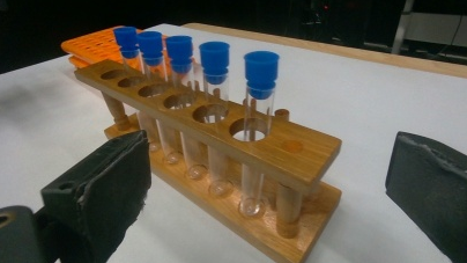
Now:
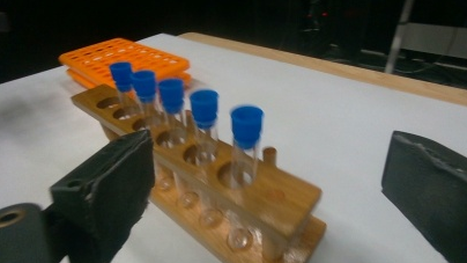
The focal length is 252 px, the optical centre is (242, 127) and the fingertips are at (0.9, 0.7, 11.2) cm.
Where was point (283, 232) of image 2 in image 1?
[303, 179]
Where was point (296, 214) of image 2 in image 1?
[316, 162]
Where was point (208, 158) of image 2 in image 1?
[218, 119]
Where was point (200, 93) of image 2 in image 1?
[210, 43]
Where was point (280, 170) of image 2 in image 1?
[296, 124]
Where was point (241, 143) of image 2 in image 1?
[255, 89]
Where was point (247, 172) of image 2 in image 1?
[260, 129]
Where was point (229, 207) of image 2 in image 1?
[243, 161]
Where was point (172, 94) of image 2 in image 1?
[181, 49]
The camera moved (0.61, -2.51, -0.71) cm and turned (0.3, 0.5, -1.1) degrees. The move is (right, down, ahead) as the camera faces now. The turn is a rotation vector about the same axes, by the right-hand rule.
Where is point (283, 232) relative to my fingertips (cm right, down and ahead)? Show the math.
In image 1: (303, 179)
Lens distortion: small
Without the rotation = (303, 179) rotated by (-0.3, -0.5, 1.1) degrees = (300, 181)
Disparity in y = 181 - 232 = -51 px
Pixels from centre = 181 - 127 = 54 px
Depth = (focal length * move down - pixels from centre * move ahead) / disparity = (252 * (-2.51) - 54 * (-0.71)) / (-51) = (-632.52 - (-38.34)) / (-51) = -594.18 / (-51) = 11.7 cm
Right of the camera = (x - centre x) * depth / focal length = (283 - 242) * 11.7 / 252 = 1.9 cm
Down from the camera = (y - centre y) * depth / focal length = (232 - 127) * 11.7 / 252 = 4.9 cm
Offset = (right, down, depth) - fingertips = (1.9, 4.9, 11.7) - (0.9, 0.7, 11.2) = (1.0, 4.2, 0.5) cm
Would closing now pinch that exact spot? no
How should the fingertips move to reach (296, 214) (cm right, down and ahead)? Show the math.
In image 1: (316, 162)
Lens distortion: small
Without the rotation = (316, 162) rotated by (-0.3, -0.5, 1.1) degrees = (313, 165)
Disparity in y = 165 - 214 = -49 px
Pixels from centre = 165 - 127 = 38 px
Depth = (focal length * move down - pixels from centre * move ahead) / disparity = (252 * (-2.51) - 38 * (-0.71)) / (-49) = (-632.52 - (-26.98)) / (-49) = -605.54 / (-49) = 12.4 cm
Right of the camera = (x - centre x) * depth / focal length = (296 - 242) * 12.4 / 252 = 2.7 cm
Down from the camera = (y - centre y) * depth / focal length = (214 - 127) * 12.4 / 252 = 4.3 cm
Offset = (right, down, depth) - fingertips = (2.7, 4.3, 12.4) - (0.9, 0.7, 11.2) = (1.8, 3.6, 1.2) cm
Would closing now pinch that exact spot? no
